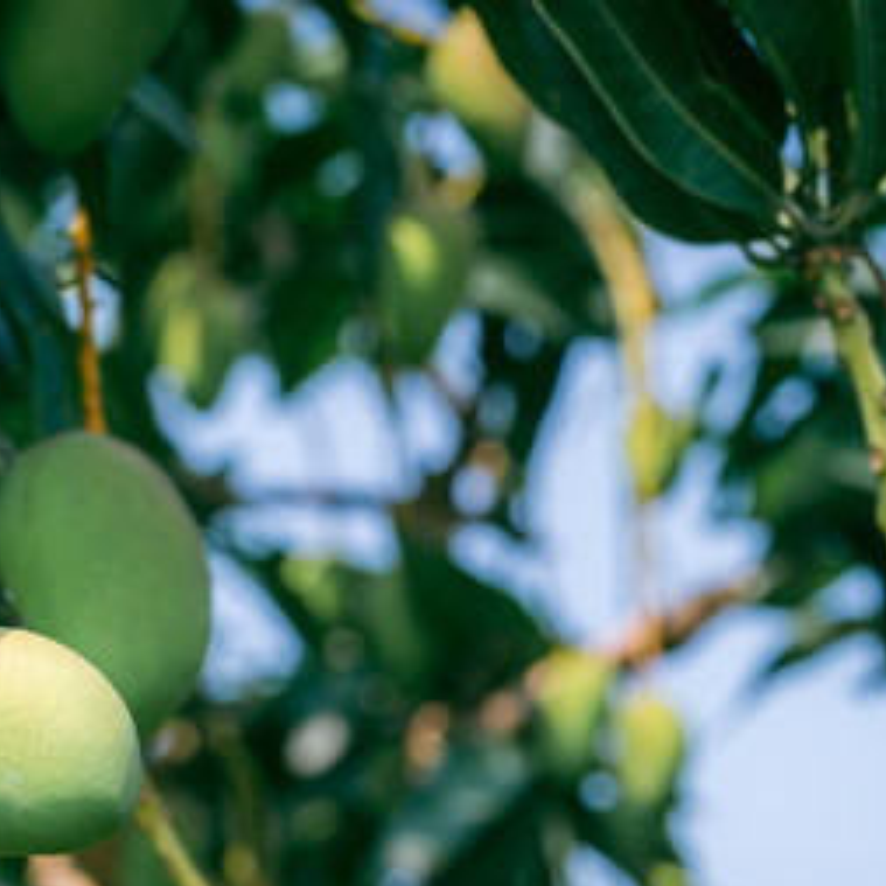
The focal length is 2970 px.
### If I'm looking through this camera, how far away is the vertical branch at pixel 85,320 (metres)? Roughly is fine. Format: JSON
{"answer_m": 1.08}

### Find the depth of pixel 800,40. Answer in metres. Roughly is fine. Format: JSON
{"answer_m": 1.08}

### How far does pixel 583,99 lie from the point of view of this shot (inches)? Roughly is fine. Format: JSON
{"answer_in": 44}

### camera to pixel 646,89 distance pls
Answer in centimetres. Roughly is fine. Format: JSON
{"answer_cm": 109}

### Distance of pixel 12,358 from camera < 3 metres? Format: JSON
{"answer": true}

